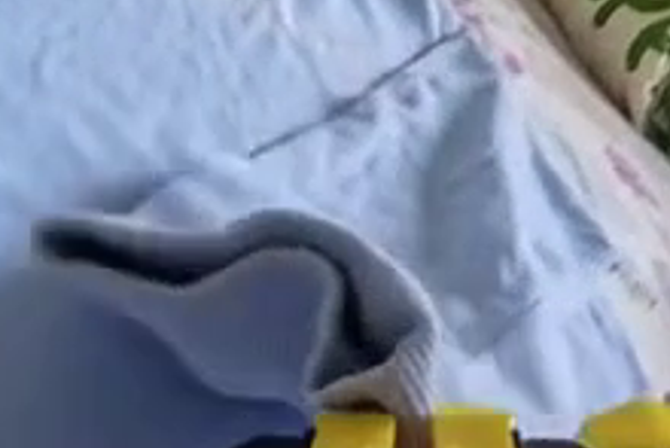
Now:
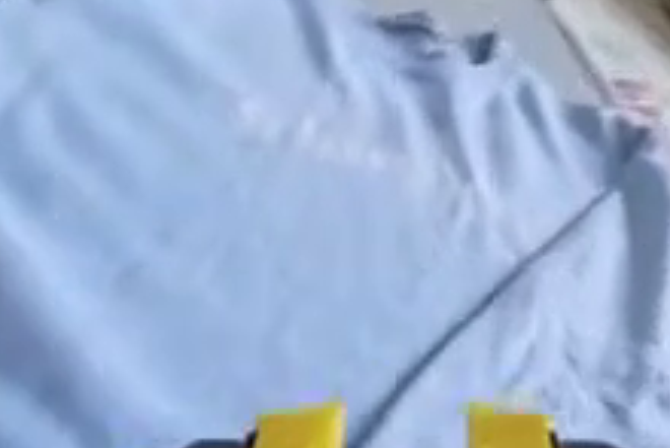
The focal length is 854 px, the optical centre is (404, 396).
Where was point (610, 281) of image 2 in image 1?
[400, 111]
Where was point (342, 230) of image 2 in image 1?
out of view
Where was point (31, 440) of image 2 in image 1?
out of view
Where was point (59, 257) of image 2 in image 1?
out of view
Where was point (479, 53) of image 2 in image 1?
out of view
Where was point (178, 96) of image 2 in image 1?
out of view
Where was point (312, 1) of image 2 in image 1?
out of view
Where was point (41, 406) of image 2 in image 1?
out of view
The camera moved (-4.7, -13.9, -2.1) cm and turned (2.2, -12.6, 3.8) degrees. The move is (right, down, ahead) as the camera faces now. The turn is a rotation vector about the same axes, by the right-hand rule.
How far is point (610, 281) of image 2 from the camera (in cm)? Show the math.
Match in image 1: (400, 111)
Lens distortion: too large to triangulate
Depth by eye ≈ 82.1 cm
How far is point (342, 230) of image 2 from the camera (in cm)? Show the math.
Match in image 1: out of view, so can't triangulate
Depth by eye ≈ 65.2 cm
